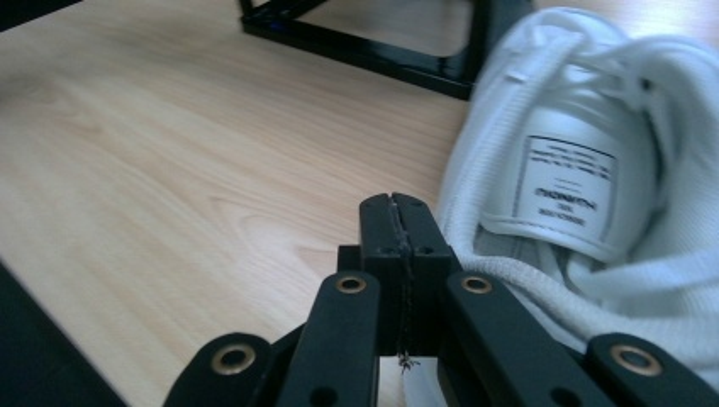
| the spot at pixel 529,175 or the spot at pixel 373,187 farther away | the spot at pixel 373,187 |
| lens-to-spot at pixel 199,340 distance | 7 inches |
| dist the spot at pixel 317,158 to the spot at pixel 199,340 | 5 inches |
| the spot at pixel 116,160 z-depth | 11 inches |
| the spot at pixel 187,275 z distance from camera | 8 inches |
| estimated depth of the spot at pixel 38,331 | 7 inches |
